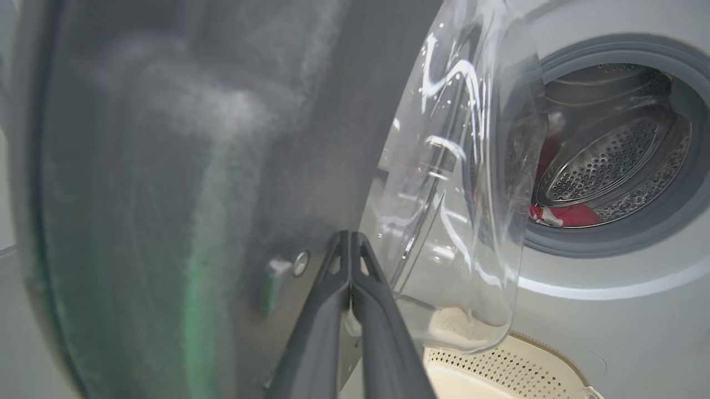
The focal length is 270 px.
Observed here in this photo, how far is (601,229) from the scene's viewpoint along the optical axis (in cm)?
40.9

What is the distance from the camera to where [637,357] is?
1.428ft

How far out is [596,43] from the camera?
31.4 centimetres

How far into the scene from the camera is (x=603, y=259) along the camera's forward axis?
40.8 centimetres

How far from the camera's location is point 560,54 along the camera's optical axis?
334 mm

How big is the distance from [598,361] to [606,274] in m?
0.194

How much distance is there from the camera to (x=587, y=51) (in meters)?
0.321

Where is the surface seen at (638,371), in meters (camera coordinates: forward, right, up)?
(0.446, 0.505, -0.311)

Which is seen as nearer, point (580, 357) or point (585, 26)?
point (585, 26)

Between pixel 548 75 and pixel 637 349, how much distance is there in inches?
19.08

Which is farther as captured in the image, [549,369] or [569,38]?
[549,369]

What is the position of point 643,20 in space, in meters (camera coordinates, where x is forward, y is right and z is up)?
(0.282, 0.331, 0.203)

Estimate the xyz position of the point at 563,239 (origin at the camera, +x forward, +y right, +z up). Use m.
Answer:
(0.424, 0.334, -0.068)

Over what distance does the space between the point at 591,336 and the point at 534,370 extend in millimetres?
116

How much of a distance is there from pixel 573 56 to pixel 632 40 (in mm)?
60

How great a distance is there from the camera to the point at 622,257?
397 mm

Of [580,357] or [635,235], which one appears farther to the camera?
[580,357]

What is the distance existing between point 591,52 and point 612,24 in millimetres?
34

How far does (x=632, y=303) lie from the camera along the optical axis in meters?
0.404

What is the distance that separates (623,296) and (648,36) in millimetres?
370

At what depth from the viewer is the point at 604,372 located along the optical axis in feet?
1.565
